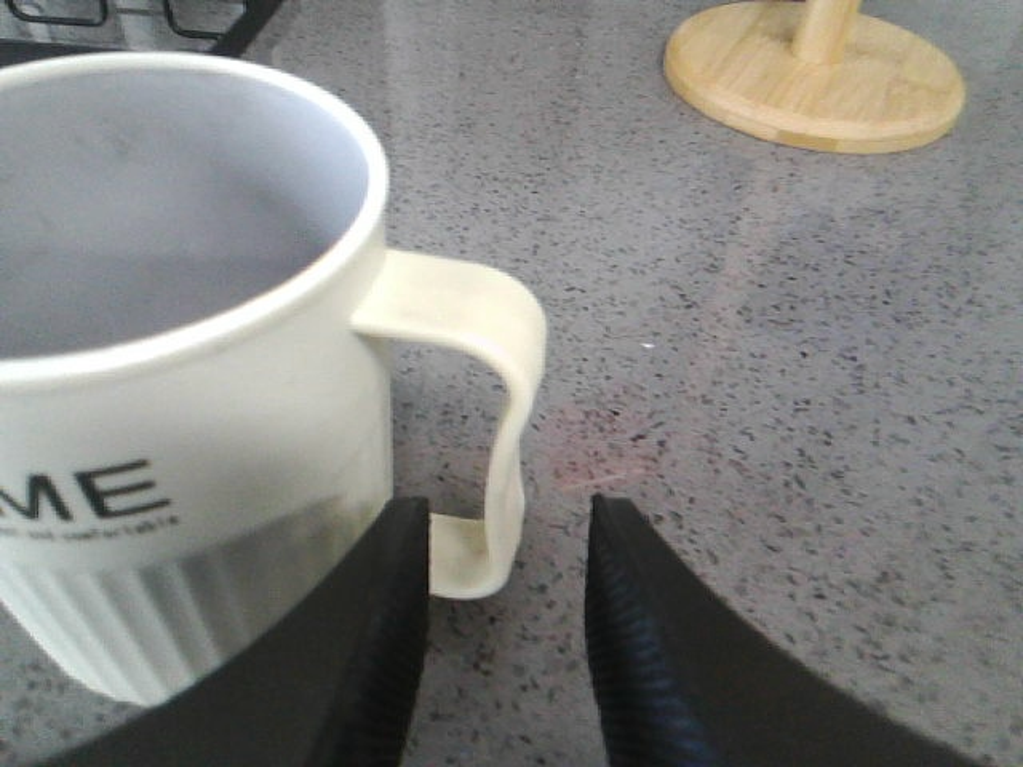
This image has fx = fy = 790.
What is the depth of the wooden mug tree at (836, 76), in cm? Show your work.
Physical size ~ 13.0 cm
Opposite edges: (667, 76), (961, 76)
Apparent size = 961 - 667 = 294 px
Depth = focal length * physical size / apparent size = 790 * 13.0 / 294 = 34.9 cm
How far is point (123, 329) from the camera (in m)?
0.16
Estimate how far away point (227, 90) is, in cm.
13.9
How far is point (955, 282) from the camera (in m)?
0.27
